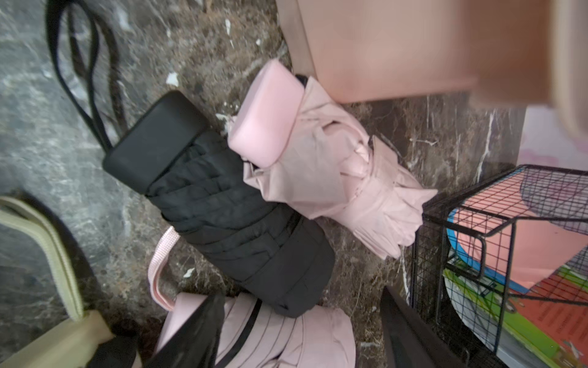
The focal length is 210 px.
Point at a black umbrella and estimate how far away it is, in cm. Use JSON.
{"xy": [229, 207], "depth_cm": 11.6}
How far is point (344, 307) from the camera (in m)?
0.234
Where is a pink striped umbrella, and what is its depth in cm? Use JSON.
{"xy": [286, 340], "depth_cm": 15.3}
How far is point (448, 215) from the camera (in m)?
0.280
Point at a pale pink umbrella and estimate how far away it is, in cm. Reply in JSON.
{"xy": [334, 178], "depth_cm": 10.8}
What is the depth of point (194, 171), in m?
0.110
